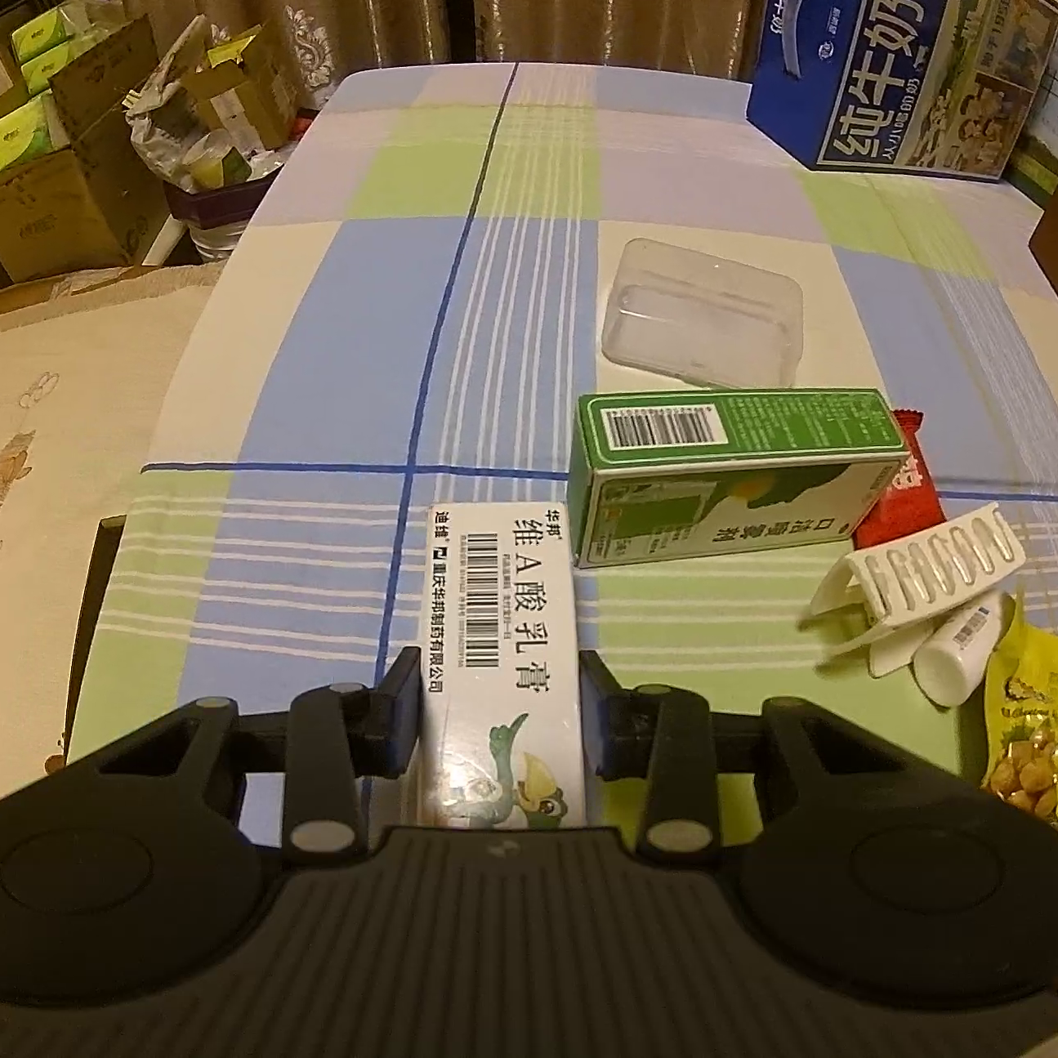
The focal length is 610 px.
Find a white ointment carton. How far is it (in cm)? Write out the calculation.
Location: (506, 642)
Opposite edges: (421, 665), (578, 665)
Size in pixels = 578 - 421 = 157 px
Physical size ≈ 3.7 cm
Depth = focal length * physical size / size in pixels = 610 * 3.7 / 157 = 14.4 cm
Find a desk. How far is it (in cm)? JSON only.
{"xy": [322, 340], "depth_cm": 27.0}
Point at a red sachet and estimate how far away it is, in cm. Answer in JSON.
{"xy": [902, 503], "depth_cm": 20.2}
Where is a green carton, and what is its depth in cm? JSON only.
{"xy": [730, 479], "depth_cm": 17.6}
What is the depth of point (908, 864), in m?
0.047
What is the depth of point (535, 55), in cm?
110.8
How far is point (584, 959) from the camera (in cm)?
4.4
